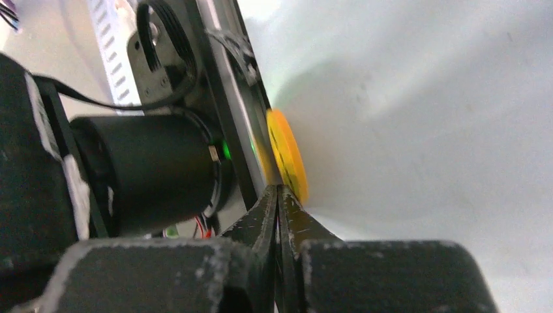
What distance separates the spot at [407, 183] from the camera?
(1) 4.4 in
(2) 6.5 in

(1) 4.4 in

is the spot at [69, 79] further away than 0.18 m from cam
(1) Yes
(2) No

(1) Yes

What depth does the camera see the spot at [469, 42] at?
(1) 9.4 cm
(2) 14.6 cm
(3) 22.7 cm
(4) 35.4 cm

(1) 9.4 cm

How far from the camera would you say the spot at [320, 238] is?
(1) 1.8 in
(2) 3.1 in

(2) 3.1 in

